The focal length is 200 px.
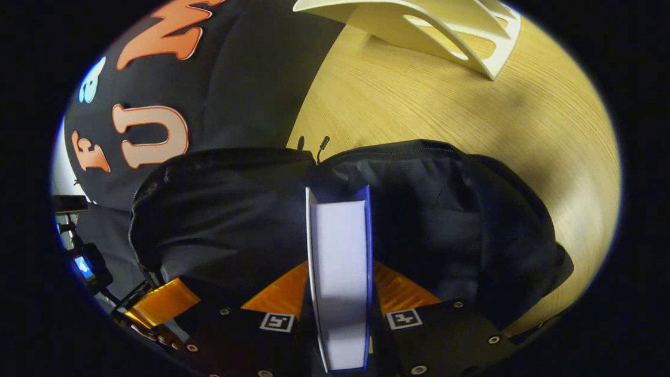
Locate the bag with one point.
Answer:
(415,207)

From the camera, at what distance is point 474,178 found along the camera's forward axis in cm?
11.7

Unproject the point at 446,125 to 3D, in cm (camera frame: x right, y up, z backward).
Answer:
(11.6, 7.4, -16.8)

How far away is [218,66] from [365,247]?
1.921ft

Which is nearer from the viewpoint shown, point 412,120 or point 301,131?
point 412,120

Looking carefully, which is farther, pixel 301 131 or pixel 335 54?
pixel 301 131

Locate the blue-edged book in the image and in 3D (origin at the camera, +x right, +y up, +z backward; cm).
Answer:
(340,272), at (0.3, -5.5, -10.3)

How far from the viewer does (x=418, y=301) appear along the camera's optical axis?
76 mm

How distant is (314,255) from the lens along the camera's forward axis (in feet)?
0.348

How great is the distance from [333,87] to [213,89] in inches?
13.74

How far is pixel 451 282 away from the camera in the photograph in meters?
0.120

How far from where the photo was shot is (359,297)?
98mm

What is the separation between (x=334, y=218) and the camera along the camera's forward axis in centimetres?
10.9

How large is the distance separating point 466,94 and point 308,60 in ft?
1.640

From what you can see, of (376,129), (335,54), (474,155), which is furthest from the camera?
(335,54)

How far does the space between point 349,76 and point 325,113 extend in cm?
11.9

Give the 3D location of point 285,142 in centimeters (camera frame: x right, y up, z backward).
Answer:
(-19.3, 20.6, -72.2)

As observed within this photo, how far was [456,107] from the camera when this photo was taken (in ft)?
0.505

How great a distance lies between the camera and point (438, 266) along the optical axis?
0.135m
